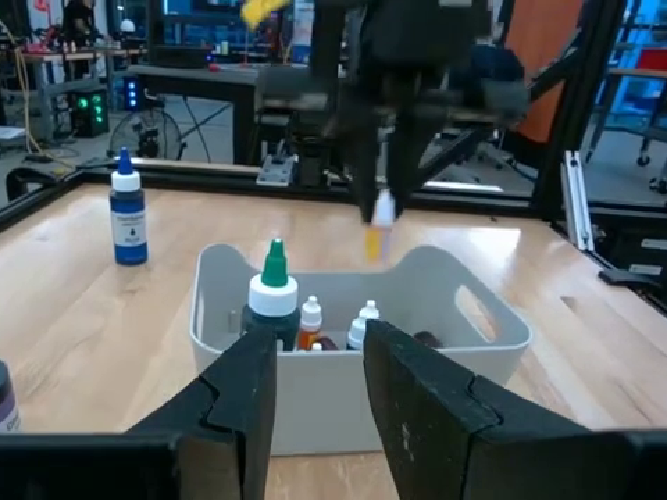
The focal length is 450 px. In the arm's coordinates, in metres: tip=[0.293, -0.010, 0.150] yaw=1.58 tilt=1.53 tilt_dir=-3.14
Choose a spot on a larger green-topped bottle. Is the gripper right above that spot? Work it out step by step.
Larger green-topped bottle: at (271, 284)
Going straight down, the gripper lands: below the picture
Offset right in the picture ≈ -0.008 m
Offset up in the picture ≈ 0.131 m
Picture right, in the arm's axes = (cos(yaw), sin(yaw)) = (cos(1.58), sin(1.58)) = (-0.009, 1.000)
Picture up, in the arm's axes = (-sin(yaw), cos(yaw)) = (-1.000, -0.009)
Move = offset right × picture right + offset up × picture up = -0.008 × (-0.009, 1.000) + 0.131 × (-1.000, -0.009) = (-0.131, -0.009) m
Target = tip + move = (0.293, -0.010) + (-0.131, -0.009) = (0.162, -0.019) m
Distance to move = √((-0.131)² + (-0.009)²) = 0.131 m
Lined up (within 0.02 m)? 0.131 ≥ 0.02, so no
